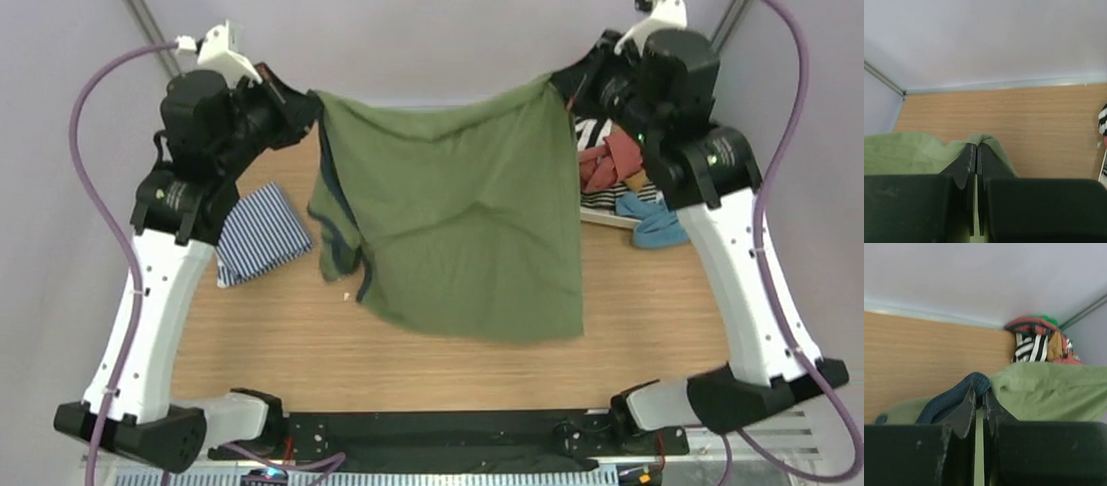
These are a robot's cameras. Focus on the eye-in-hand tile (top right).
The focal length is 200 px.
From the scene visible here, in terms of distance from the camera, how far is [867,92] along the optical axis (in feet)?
2.78

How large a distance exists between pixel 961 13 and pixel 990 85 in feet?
0.99

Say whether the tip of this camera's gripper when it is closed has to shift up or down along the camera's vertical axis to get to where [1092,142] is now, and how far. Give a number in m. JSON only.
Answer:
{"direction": "down", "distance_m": 0.037}

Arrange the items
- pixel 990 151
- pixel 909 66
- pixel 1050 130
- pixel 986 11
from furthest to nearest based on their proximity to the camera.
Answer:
1. pixel 909 66
2. pixel 1050 130
3. pixel 986 11
4. pixel 990 151

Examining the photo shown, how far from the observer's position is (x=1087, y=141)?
541mm

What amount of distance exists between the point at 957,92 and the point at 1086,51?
48.5 cm

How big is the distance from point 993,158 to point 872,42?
78.4 cm

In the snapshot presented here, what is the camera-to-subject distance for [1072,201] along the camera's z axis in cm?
3.3

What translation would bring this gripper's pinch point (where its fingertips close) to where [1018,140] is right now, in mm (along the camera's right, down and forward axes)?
(109, 43, 470)

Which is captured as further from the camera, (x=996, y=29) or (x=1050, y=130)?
(x=1050, y=130)

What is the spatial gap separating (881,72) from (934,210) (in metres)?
0.99

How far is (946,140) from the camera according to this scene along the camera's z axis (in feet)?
2.40

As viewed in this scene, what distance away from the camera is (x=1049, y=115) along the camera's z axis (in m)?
0.62

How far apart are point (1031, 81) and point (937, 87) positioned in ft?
1.38

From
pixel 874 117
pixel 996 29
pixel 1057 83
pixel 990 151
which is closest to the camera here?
pixel 990 151

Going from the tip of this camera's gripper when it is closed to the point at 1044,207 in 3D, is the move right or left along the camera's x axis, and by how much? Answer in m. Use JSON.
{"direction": "right", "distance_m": 0.016}

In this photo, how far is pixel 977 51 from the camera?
2.080ft

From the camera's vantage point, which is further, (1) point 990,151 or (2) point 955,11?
(2) point 955,11

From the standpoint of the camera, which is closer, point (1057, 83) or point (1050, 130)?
point (1050, 130)

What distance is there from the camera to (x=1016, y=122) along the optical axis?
25.58 inches

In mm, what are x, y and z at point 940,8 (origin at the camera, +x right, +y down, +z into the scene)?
(-118, -295, 513)

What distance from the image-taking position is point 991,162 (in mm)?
98

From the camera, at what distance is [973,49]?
0.63m

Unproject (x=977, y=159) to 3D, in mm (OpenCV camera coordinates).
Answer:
(-4, 20, 105)

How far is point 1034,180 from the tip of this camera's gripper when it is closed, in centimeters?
11.6

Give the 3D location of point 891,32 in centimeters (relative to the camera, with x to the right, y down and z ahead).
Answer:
(-30.5, -28.9, 63.1)

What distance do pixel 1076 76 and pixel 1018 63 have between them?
0.19 m
